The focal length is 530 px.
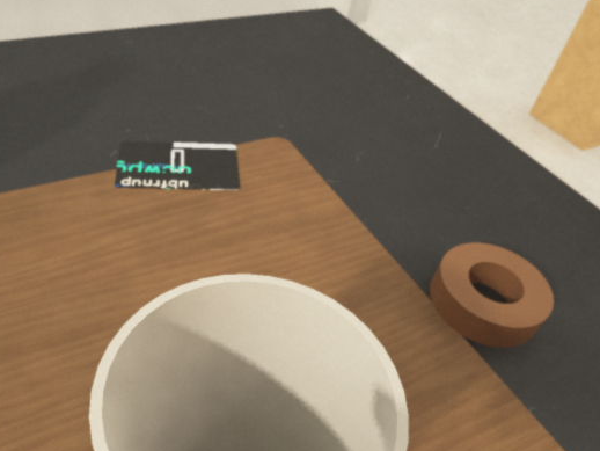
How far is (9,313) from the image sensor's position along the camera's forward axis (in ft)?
0.87

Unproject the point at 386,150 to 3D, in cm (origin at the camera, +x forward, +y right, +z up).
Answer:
(43.4, 6.9, 6.0)

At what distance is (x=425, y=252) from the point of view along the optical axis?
0.35 m

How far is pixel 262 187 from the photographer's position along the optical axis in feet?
1.23

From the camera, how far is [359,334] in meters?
0.16

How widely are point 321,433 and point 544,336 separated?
0.18m

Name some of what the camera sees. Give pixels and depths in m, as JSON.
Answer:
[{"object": "cup", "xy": [247, 417], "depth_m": 0.210}, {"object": "card", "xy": [177, 166], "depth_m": 0.377}]

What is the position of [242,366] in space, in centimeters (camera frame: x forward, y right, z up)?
(19.1, -2.1, -5.2)

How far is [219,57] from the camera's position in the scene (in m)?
0.51

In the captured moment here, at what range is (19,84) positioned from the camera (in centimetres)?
42.7

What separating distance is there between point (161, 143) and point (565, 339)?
0.979 ft

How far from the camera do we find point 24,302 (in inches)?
10.72

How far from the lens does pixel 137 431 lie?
0.16m

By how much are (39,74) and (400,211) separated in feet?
1.05
